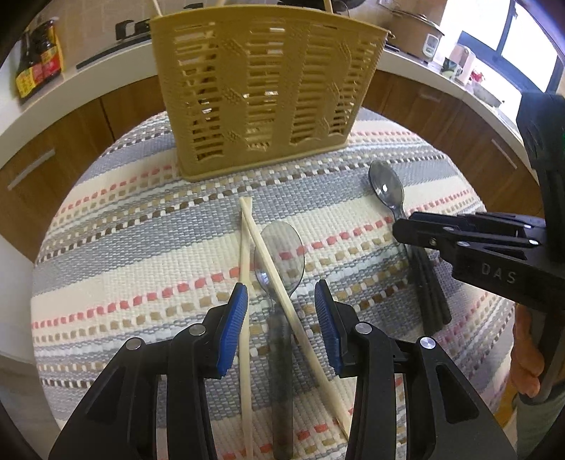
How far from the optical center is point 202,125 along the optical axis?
142 mm

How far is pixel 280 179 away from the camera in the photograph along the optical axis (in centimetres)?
19.3

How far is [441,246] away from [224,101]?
176mm

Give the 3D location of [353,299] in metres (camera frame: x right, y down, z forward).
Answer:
(0.051, 0.049, 0.146)

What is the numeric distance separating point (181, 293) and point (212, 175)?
0.105 meters

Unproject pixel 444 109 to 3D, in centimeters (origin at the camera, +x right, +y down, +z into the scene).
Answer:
(59.1, -44.4, 54.1)

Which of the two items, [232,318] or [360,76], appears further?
[360,76]

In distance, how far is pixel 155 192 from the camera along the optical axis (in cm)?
17.3

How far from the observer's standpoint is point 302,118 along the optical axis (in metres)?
0.171

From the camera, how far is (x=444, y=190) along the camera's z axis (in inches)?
8.90

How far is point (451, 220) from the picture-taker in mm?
132

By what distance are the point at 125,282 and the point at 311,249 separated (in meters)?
0.146

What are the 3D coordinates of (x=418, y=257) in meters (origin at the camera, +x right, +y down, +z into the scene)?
(0.121, 0.024, 0.167)

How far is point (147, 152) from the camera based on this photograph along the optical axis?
199mm

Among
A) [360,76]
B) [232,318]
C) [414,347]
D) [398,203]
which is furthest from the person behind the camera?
[398,203]

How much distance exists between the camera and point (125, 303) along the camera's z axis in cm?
12.3

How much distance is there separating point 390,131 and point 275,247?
0.831 feet

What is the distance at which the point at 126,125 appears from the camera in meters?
0.240

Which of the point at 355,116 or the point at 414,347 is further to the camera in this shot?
the point at 355,116

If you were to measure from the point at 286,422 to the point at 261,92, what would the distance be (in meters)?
0.223

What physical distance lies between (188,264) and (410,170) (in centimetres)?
26.1

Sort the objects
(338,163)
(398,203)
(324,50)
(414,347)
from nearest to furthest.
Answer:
(414,347) → (324,50) → (398,203) → (338,163)

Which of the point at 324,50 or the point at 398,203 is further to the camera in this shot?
the point at 398,203
